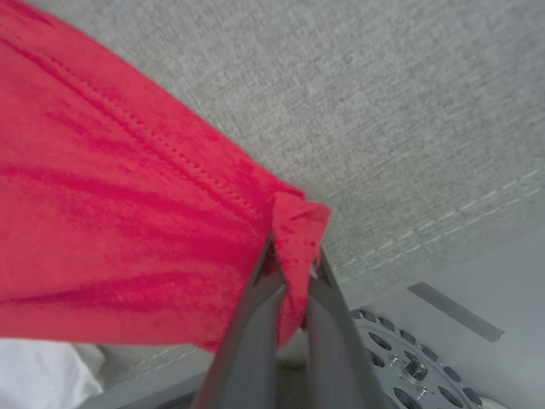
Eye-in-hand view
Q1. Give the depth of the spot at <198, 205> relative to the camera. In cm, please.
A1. Depth: 10.5 cm.

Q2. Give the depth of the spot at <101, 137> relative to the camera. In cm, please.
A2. Depth: 10.3 cm.

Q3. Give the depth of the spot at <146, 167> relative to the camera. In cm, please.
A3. Depth: 10.4 cm.

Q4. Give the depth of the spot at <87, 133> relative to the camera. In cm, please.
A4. Depth: 10.3 cm.

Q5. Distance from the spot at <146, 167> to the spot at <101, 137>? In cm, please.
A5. My estimate is 1.7 cm.

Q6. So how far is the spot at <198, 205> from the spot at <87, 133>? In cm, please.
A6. Looks like 4.2 cm.

